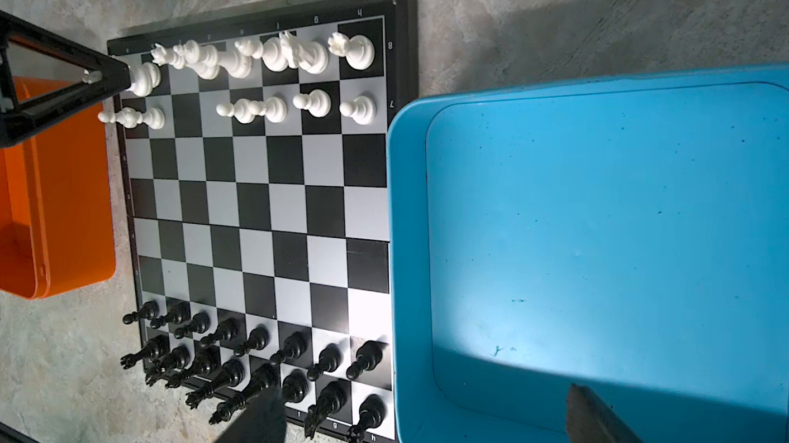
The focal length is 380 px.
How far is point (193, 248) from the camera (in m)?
0.309
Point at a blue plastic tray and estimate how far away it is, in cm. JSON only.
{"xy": [641, 238], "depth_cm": 19.7}
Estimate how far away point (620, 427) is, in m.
0.073
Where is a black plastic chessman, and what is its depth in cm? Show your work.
Location: (369, 355)
Endpoints: (347, 377), (380, 344)
Span in the image = √((380 - 347)² + (377 - 344)²) = 47 px
Actual span ≈ 2.9 cm
Depth = focal length × actual span / span in the image = 380 × 2.9 / 47 = 23.4 cm
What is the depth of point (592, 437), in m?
0.074
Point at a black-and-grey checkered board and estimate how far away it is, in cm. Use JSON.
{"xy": [261, 215], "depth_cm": 27.7}
